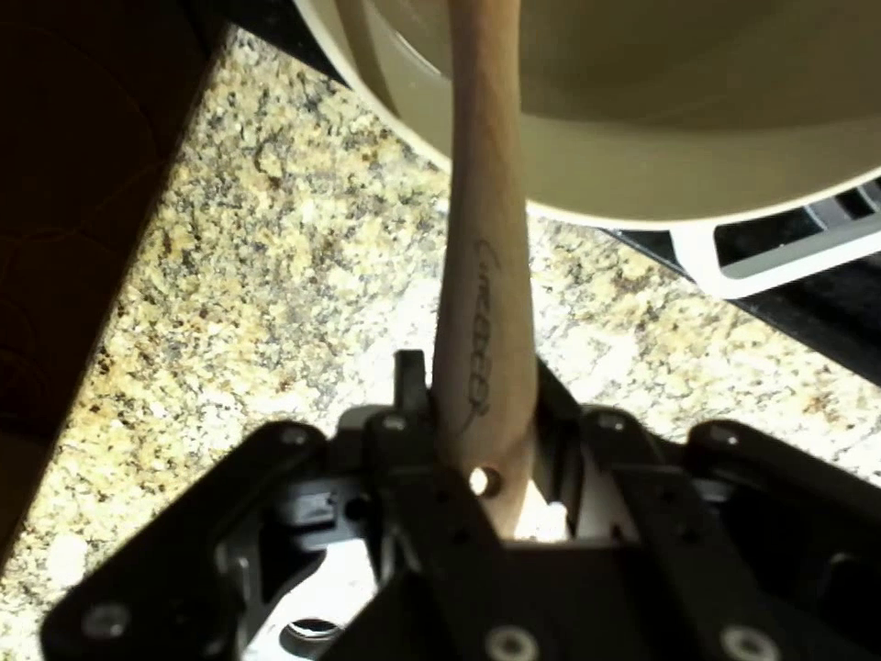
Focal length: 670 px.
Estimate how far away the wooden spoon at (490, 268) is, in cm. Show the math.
Physical size ≈ 1.8 cm
Opposite edges: (444, 268), (529, 268)
Apparent size = 529 - 444 = 85 px
Depth = focal length × physical size / apparent size = 670 × 1.8 / 85 = 14.2 cm
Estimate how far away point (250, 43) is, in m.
0.347
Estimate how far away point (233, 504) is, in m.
0.102
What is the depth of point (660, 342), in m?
0.434
